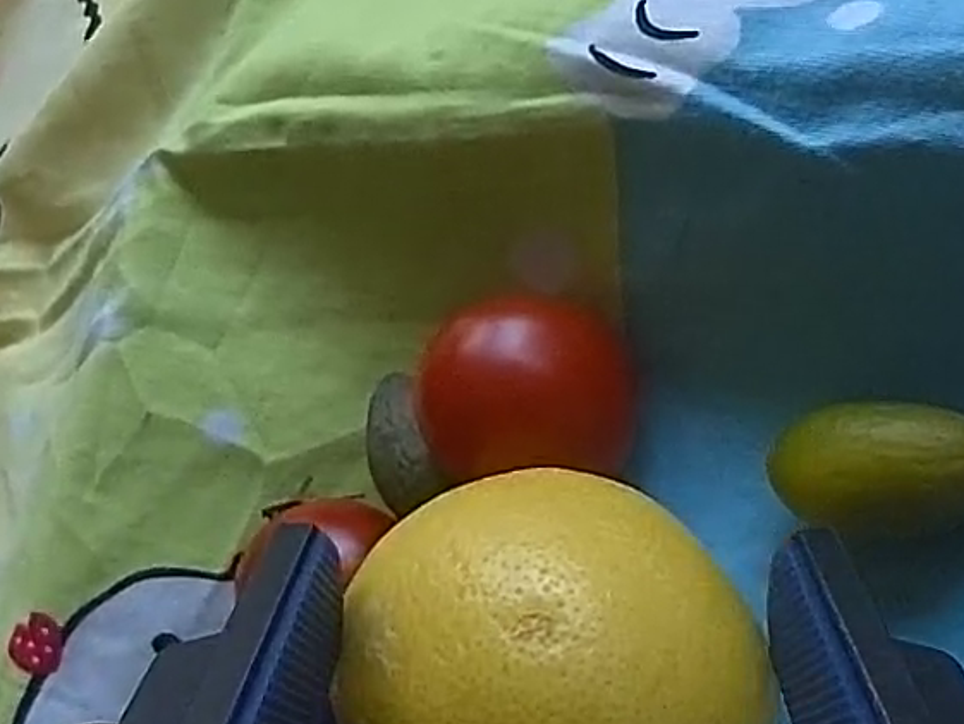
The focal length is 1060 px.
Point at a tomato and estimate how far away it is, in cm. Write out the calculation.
Position in the image: (526, 382)
Endpoints: (416, 390), (634, 382)
Size in pixels = √((634 - 416)² + (390 - 382)²) = 218 px
True size ≈ 3.2 cm
Depth = focal length × true size / size in pixels = 1060 × 3.2 / 218 = 15.6 cm
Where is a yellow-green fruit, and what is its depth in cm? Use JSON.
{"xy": [861, 468], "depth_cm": 12.8}
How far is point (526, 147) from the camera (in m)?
0.157
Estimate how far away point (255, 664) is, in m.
0.094
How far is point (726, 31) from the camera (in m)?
0.142
